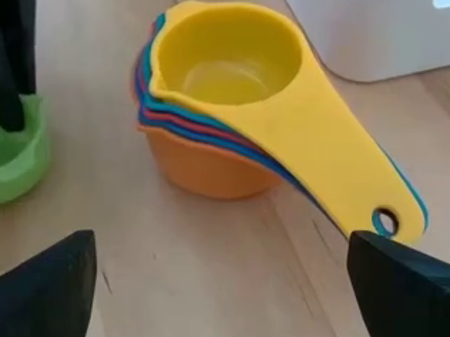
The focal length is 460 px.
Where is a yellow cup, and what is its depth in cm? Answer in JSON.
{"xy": [235, 66], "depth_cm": 21.6}
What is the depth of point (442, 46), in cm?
25.8
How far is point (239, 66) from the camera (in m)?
0.215
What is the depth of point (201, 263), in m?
0.217
